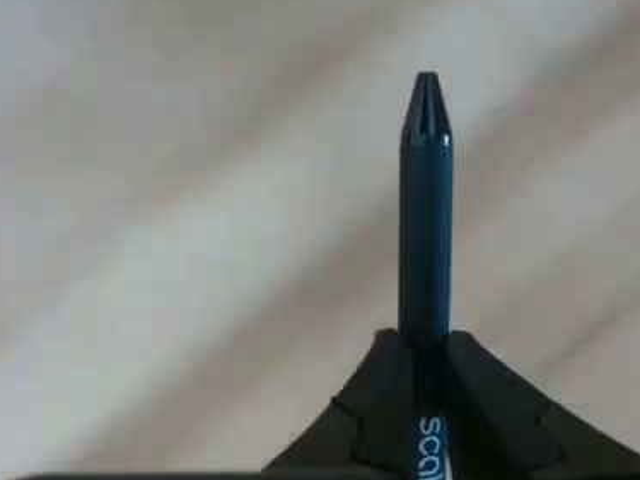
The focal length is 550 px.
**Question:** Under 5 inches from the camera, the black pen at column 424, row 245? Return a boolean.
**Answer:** true

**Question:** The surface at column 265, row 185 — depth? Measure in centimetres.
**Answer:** roughly 16.9 centimetres

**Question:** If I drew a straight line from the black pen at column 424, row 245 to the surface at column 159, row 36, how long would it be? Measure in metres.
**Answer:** roughly 0.115 metres

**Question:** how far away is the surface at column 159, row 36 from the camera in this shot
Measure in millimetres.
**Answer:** roughly 169 millimetres

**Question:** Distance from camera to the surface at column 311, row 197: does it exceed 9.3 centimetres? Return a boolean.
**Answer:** true

